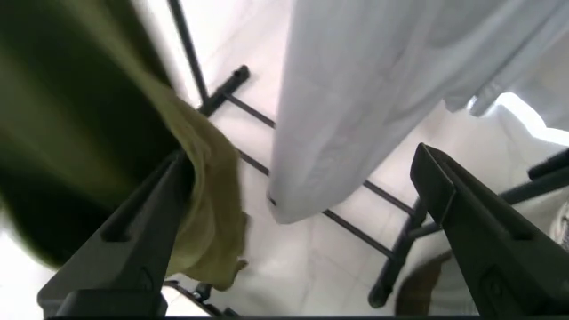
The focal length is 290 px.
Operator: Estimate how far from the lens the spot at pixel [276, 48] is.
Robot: 42.6 in.
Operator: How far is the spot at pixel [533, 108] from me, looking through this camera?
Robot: Maybe 37.9 in.
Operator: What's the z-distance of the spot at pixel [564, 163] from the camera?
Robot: 14.5 in, roughly.
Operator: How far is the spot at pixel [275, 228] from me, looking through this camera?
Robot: 32.3 in from the camera.
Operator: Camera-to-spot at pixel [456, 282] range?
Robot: I'd estimate 20.3 in.
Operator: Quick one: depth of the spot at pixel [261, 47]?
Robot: Looks like 42.6 in.
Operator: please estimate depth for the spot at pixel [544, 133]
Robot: Looks like 37.7 in.
